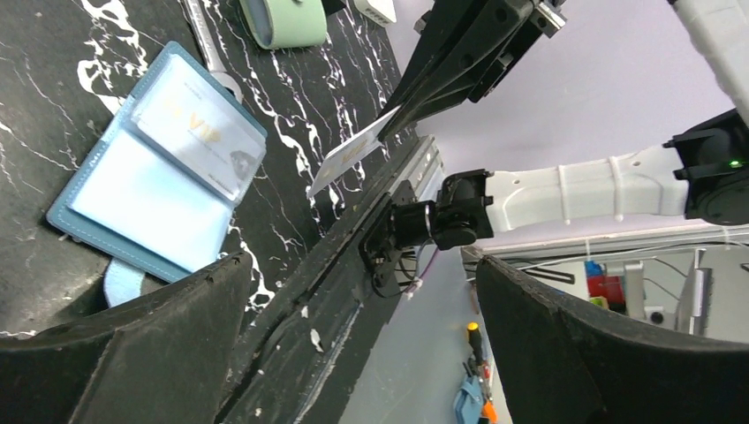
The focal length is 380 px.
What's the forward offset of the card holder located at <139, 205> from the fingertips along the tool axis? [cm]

It's 7.4 centimeters.

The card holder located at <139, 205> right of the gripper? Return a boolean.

false

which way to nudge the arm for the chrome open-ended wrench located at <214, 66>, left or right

That's left.

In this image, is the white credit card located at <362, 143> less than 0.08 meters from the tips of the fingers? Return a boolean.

false

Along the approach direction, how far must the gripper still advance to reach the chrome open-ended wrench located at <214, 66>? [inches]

About 8.4 inches, forward only.

